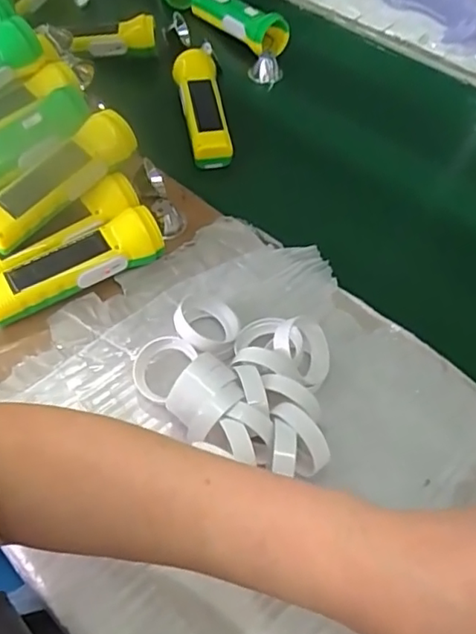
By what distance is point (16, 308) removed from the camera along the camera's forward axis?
470mm

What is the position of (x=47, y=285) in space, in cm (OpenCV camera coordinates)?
(-16.3, -2.7, 47.4)

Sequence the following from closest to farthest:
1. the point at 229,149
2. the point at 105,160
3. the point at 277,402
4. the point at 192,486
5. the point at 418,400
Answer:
the point at 192,486, the point at 277,402, the point at 418,400, the point at 105,160, the point at 229,149

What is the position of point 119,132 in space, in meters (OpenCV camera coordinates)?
(-0.111, -0.169, 0.524)

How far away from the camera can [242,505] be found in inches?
10.18

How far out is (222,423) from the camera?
38.8 cm

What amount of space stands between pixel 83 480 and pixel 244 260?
314mm

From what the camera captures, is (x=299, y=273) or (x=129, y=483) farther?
(x=299, y=273)

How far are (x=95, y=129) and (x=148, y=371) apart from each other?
0.761ft

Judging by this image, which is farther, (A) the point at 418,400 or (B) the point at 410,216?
(B) the point at 410,216

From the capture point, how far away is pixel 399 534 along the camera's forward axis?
24.4 centimetres

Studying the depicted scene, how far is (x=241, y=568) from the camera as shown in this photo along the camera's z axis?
25.1 cm

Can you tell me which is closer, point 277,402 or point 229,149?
point 277,402

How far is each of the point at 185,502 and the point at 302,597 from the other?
0.210ft

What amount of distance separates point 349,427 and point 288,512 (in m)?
0.202

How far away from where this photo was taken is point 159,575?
14.33 inches

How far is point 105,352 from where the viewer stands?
1.543 feet

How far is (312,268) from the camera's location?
1.764ft

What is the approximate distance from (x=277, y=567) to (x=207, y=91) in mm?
586

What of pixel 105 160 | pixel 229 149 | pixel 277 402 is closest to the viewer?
pixel 277 402

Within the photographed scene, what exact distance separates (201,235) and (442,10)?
539 millimetres

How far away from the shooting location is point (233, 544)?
0.824 feet

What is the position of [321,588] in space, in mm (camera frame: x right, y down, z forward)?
(34, 113, 239)
